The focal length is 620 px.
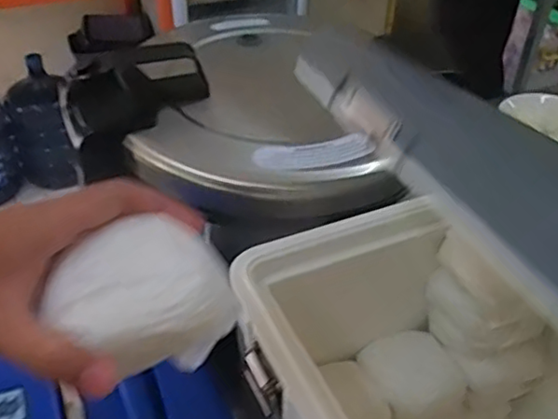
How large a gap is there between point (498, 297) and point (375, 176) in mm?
165

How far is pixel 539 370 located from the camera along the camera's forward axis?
1.927 ft

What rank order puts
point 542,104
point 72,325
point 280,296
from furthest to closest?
point 542,104, point 280,296, point 72,325

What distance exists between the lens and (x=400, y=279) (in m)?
0.560

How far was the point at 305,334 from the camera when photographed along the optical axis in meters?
0.533

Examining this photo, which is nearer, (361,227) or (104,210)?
(104,210)

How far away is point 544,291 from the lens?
1.710 ft

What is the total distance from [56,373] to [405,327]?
405mm

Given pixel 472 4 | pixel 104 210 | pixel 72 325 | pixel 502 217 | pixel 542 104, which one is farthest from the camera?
pixel 472 4

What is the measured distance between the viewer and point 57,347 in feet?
0.927

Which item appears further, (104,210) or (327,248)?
(327,248)

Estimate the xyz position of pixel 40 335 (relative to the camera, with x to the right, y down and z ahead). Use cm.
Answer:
(-10.8, 5.7, 28.3)

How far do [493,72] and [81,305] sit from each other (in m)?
2.118

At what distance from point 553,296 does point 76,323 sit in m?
0.403

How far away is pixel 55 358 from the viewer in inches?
11.11

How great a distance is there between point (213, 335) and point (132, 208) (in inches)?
3.12

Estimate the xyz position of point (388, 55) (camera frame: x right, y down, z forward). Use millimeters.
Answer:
(104, -145, 583)

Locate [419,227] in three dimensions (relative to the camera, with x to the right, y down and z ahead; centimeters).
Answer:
(12.6, 1.6, 55.2)

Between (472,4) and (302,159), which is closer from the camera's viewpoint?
(302,159)

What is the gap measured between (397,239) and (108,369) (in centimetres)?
32.0

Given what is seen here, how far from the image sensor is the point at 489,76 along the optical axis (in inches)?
85.17

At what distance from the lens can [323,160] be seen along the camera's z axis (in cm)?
60.3

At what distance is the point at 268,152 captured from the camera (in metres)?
0.596
